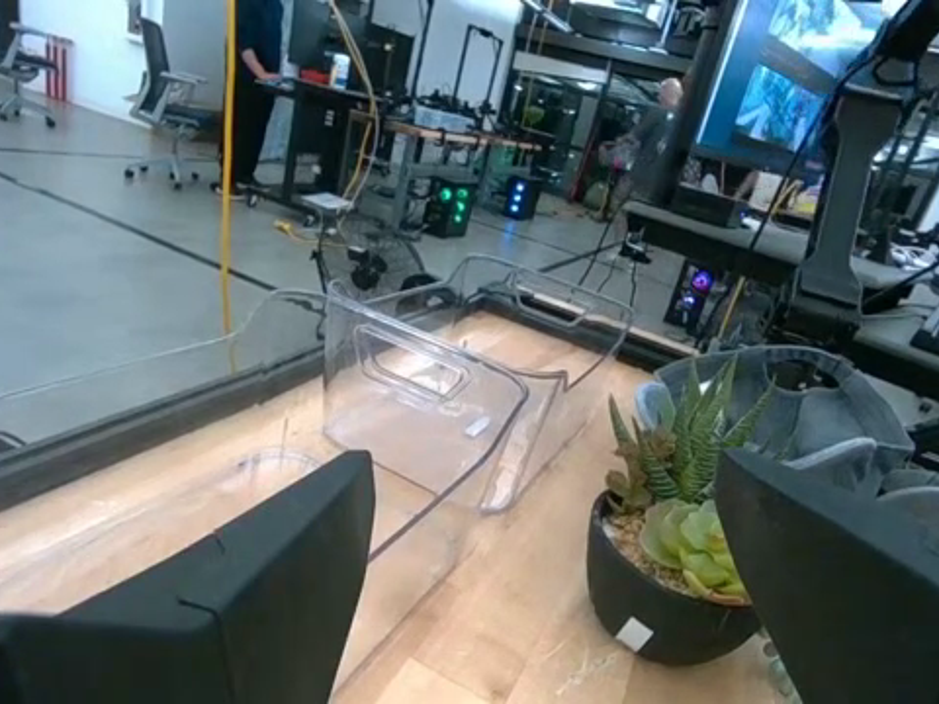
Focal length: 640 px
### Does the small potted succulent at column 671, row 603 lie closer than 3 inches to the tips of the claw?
No.

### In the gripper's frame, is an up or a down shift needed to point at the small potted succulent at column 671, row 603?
Down.

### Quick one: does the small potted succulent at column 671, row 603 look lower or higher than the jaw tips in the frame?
Lower.

